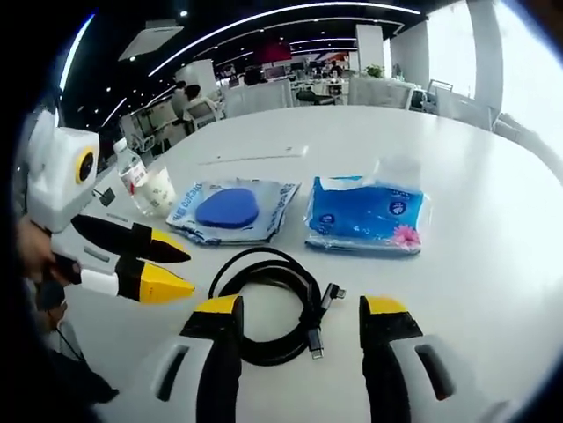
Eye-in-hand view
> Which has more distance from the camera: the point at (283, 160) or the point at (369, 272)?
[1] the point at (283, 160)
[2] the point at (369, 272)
1
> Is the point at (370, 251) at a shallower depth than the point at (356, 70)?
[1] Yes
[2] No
1
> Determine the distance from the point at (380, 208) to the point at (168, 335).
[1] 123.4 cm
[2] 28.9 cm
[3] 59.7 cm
2
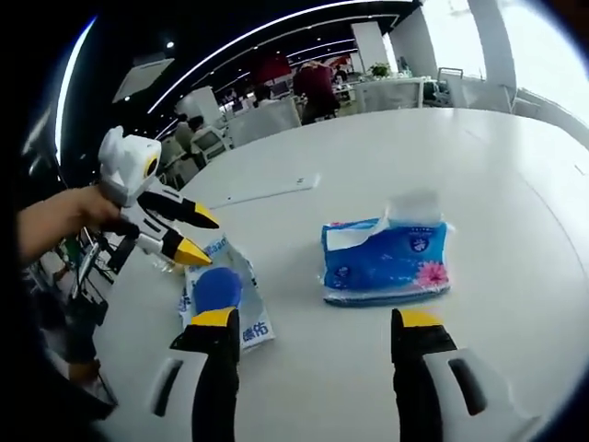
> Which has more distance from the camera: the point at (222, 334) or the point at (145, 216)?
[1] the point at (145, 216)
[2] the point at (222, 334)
1
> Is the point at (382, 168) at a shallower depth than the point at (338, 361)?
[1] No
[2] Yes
1
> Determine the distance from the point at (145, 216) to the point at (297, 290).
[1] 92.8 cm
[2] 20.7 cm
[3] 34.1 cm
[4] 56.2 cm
2
